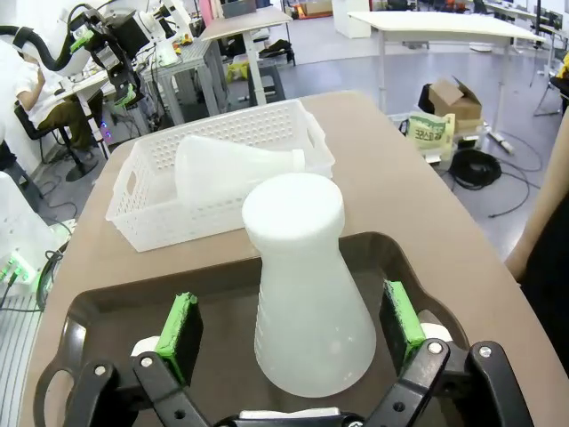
Which one is more distant from the lens: the spot at (460,391) or the spot at (324,236)? -> The spot at (324,236) lies farther out.
Which one is more distant from the lens: the spot at (113,170) or the spot at (487,140)? -> The spot at (487,140) lies farther out.
Which one is more distant from the lens: the spot at (520,299) or the spot at (502,248)? -> The spot at (502,248) lies farther out.
I'd like the distance from the camera to the spot at (39,101). -> I'd estimate 1.983 meters.
What's the straight distance from the spot at (520,299) over to the spot at (502,248)? -> About 1.374 meters.
